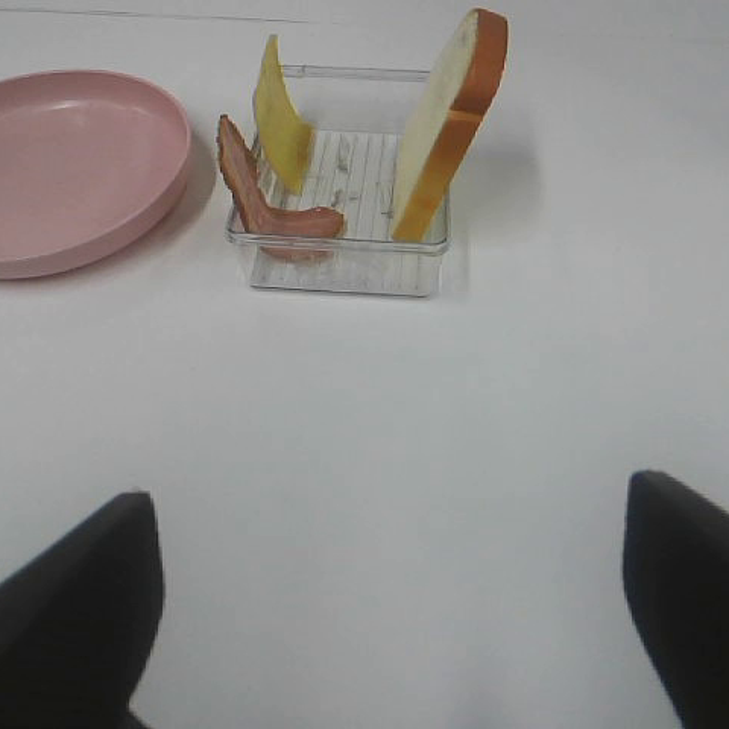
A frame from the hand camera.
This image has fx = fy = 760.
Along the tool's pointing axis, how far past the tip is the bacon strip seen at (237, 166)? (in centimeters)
36.1 cm
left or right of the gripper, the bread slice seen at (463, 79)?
right
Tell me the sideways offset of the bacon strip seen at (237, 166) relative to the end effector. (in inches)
3.1 in left
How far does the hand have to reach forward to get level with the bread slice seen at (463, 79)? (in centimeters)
34.4 cm
